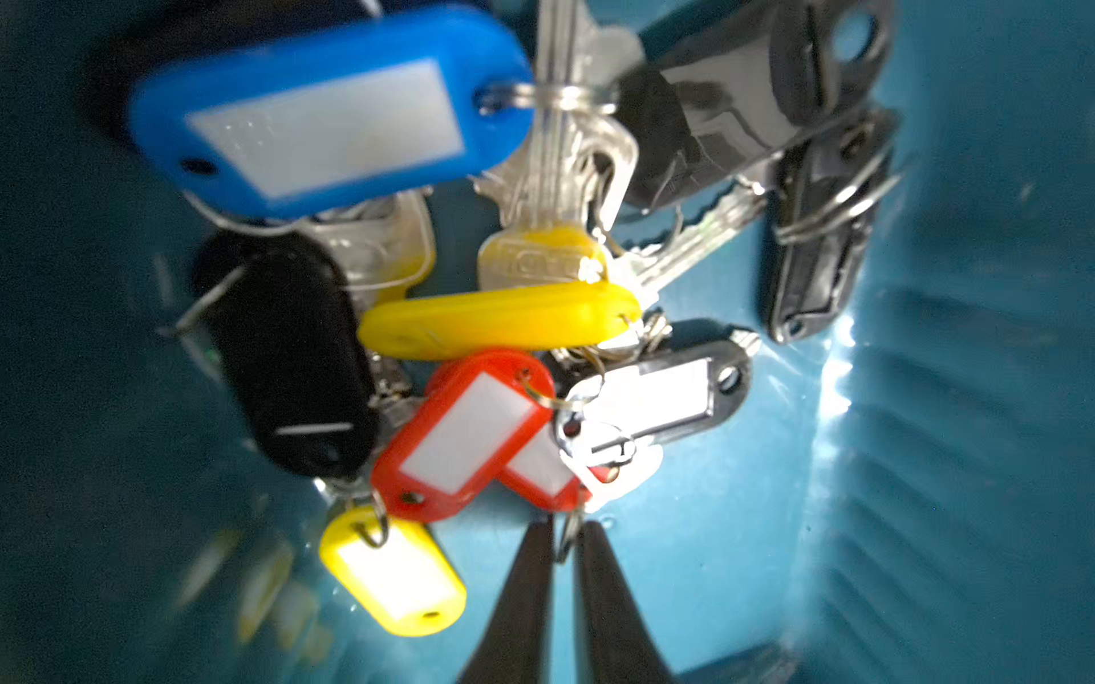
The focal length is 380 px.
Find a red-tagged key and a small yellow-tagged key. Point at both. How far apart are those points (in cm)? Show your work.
Red-tagged key: pixel (477, 421), depth ≈ 7.5 cm
Small yellow-tagged key: pixel (401, 578), depth ≈ 9.0 cm
Offset in the image plane ≈ 4.3 cm
Depth offset = 9.0 - 7.5 = 1.5 cm
Distance = √(offset in the image plane² + depth offset²) = √(4.3² + 1.5²) = 4.6 cm
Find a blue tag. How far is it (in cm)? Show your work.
Position in the image: (294, 126)
Edge pixels: (151, 160), (531, 73)
Span in the image = √((531 - 151)² + (160 - 73)²) = 390 px
Physical span ≈ 4.8 cm
Depth = focal length · physical span / span in the image = 380 · 4.8 / 390 = 4.7 cm
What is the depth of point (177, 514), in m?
0.060
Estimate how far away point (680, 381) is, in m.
0.086
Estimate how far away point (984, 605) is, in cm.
8.5
